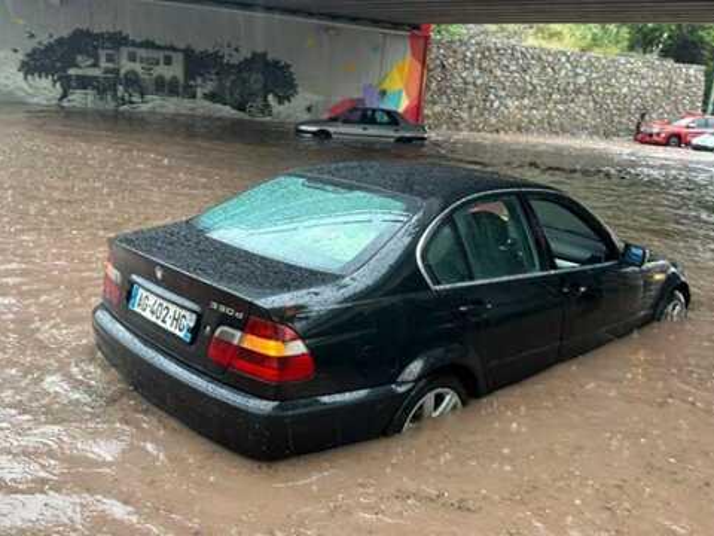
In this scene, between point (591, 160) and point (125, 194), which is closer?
point (125, 194)

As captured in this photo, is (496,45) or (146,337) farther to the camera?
(496,45)

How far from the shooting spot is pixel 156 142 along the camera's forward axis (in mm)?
16273

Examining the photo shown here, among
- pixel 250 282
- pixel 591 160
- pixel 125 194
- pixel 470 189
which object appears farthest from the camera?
pixel 591 160

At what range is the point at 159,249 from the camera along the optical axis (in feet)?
12.3

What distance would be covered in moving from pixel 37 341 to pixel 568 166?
17.5m

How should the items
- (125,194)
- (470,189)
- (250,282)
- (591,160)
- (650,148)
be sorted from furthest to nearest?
(650,148)
(591,160)
(125,194)
(470,189)
(250,282)

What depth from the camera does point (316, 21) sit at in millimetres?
26623

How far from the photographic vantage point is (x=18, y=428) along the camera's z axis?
3.63 metres

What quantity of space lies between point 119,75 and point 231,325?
2274 cm

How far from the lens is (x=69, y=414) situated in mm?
3798

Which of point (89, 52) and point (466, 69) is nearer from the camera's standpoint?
point (89, 52)

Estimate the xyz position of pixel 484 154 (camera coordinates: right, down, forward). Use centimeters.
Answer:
(356, -319, 2154)

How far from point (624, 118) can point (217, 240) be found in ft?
116

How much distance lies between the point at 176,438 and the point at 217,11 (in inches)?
930

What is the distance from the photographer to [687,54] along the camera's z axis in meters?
45.4

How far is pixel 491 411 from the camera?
4.22m

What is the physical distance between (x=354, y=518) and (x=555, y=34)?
4695 cm

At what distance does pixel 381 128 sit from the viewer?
22.7 meters

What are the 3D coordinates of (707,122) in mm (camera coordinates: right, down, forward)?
(14487, -6003, 32140)

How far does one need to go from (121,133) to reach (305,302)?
50.3 ft

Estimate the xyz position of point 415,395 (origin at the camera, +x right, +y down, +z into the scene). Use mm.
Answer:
(277, 601, 3624)

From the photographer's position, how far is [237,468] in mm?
3388
